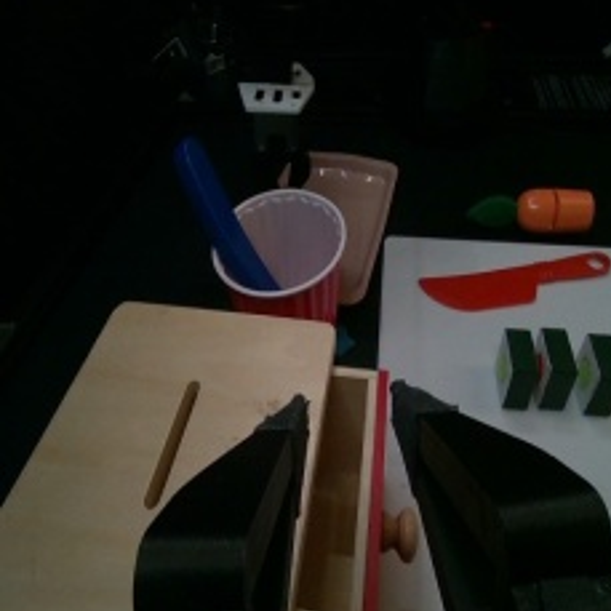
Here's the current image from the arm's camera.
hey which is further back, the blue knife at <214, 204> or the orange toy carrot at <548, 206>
The orange toy carrot
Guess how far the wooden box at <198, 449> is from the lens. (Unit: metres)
0.206 m
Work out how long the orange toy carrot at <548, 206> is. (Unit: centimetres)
12.8 cm
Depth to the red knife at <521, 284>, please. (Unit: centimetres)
40.8 cm
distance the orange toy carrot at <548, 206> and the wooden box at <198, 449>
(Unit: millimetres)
396 mm
